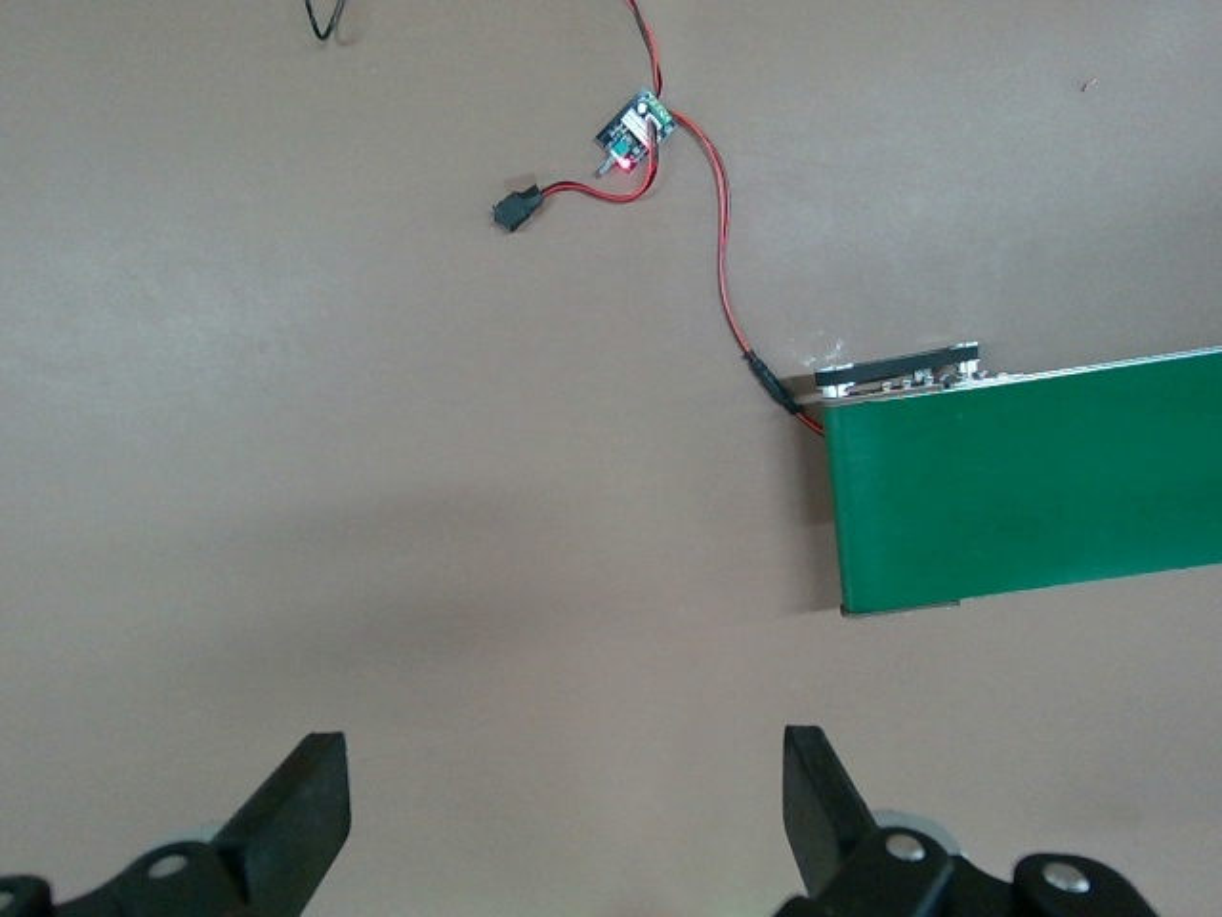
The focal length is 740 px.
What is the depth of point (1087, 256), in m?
0.542
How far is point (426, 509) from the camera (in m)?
0.591
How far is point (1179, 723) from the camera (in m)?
0.602
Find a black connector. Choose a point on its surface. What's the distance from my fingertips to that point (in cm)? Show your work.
Where the fingertips would meet: at (570, 746), depth ~ 16.4 cm
Black connector: at (520, 205), depth ~ 53.7 cm
Forward = object depth - fingertip depth = 53.7 - 16.4 = 37.3 cm
Right of the fingertips ~ -6.0 cm
Down from the fingertips ~ -25.2 cm
Total distance = sqrt(forward**2 + right**2 + down**2) = sqrt(37.3**2 + (-6.0)**2 + (-25.2)**2) = 45.4 cm
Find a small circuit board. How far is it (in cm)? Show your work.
Location: (625, 134)
Edge pixels: (598, 169), (662, 106)
Apparent size = sqrt((662 - 598)**2 + (169 - 106)**2) = 90 px
True size ~ 6.2 cm
Depth = focal length * true size / apparent size = 740 * 6.2 / 90 = 51.0 cm
